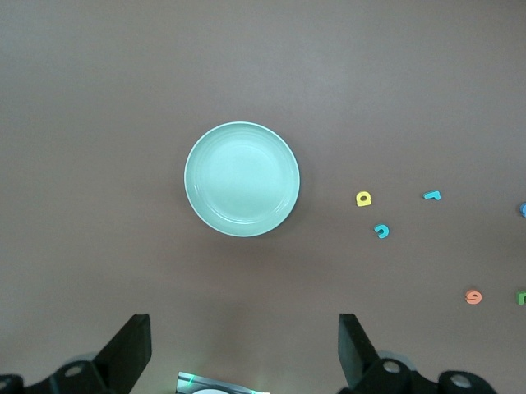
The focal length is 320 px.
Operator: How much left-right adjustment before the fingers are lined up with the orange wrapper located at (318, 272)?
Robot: I can't tell, because I don't see any orange wrapper.
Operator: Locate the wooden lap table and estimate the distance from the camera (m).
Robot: I'd need a view that shows the wooden lap table, and this one doesn't.
